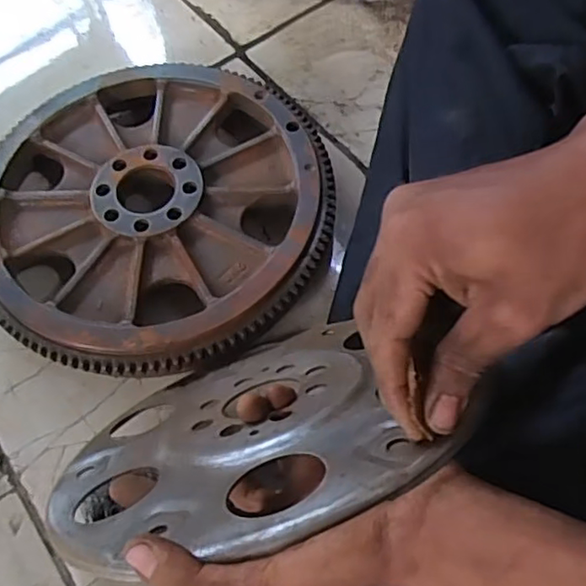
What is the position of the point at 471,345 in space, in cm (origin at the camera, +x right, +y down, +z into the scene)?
(7.4, 2.2, 25.5)

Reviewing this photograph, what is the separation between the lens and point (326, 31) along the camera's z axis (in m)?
0.690

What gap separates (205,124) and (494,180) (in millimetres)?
380

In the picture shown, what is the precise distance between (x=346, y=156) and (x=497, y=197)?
390mm

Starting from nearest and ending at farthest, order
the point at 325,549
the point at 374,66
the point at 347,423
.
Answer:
the point at 325,549, the point at 347,423, the point at 374,66

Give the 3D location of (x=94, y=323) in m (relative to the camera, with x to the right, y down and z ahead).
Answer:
(-0.155, 0.024, 0.475)

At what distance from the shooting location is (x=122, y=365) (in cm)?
46.6

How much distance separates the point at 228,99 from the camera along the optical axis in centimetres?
58.5

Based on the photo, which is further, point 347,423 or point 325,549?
point 347,423

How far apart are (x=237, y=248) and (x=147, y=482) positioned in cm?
24.3

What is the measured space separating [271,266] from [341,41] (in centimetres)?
32.8

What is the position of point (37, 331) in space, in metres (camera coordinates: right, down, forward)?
(-0.200, 0.030, 0.474)

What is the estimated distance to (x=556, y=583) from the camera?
225 millimetres

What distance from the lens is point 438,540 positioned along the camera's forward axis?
0.772ft

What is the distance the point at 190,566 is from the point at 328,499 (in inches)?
2.35

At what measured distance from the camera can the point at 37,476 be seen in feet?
1.524

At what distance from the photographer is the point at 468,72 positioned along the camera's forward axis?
381mm

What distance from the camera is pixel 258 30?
2.258ft

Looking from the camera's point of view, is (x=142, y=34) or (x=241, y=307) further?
(x=142, y=34)

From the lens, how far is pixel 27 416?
1.603ft

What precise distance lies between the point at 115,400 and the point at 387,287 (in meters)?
0.314

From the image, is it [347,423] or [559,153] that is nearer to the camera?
[559,153]

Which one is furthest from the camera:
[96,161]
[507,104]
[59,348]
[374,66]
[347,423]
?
[374,66]
